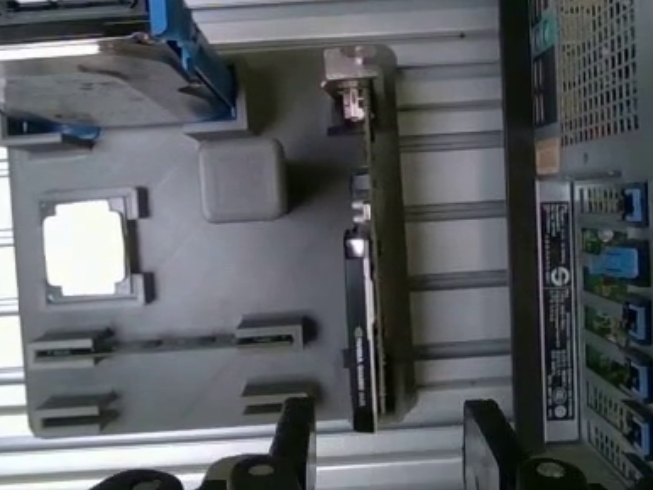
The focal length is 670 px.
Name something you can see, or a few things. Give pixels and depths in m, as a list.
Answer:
- gray holder (142, 374): 0.378 m

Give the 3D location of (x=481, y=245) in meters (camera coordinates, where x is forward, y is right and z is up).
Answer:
(0.375, 0.087, 0.000)

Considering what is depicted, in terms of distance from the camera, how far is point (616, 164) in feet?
0.816

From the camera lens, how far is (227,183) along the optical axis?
0.762 ft

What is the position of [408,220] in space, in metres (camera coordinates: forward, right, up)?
(0.377, 0.046, 0.014)

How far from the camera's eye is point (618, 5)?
238 millimetres

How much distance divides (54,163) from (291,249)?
13.9 centimetres

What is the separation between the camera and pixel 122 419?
0.381 m

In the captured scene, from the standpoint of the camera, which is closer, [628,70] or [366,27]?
[628,70]

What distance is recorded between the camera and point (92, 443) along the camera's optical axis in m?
0.389

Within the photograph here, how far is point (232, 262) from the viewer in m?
0.372

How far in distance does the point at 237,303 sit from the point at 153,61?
16.9cm

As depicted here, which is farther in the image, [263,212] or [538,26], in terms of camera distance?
[538,26]

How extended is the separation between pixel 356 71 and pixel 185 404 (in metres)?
0.221

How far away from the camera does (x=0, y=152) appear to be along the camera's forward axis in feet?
1.236

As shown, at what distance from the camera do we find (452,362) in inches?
14.99

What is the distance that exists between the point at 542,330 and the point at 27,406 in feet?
0.936
